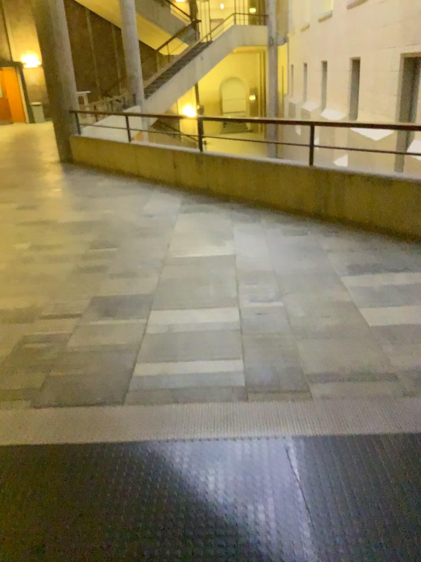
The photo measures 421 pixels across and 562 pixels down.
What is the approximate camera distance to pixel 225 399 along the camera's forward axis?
222cm

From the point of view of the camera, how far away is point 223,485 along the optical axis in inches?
67.7

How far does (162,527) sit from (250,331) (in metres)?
1.37

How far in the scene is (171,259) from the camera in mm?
3893

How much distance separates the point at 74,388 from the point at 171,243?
2.08 meters

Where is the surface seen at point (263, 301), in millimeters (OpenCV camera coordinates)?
(356, 172, 3121)

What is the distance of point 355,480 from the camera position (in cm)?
171

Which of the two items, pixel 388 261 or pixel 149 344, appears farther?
pixel 388 261

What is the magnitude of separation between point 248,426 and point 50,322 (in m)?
1.58

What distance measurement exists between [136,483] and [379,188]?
3.46 m

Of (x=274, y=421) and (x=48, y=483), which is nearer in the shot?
(x=48, y=483)

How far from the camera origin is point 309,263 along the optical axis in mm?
3654

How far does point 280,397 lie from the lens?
7.24 feet

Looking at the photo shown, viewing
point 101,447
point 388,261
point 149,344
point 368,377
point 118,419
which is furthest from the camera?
point 388,261

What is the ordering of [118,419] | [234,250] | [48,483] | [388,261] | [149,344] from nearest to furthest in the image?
[48,483] < [118,419] < [149,344] < [388,261] < [234,250]

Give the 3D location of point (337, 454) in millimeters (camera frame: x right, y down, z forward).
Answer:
(502, 703, 1839)

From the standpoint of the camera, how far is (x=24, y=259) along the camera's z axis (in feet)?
13.5

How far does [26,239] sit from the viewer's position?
459 cm

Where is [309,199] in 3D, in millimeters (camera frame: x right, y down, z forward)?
(1031, -776, 4859)

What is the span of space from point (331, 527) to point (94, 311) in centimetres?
204

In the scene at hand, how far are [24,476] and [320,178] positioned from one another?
387cm

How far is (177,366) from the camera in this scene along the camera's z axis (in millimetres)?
2492

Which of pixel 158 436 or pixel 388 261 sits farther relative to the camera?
pixel 388 261
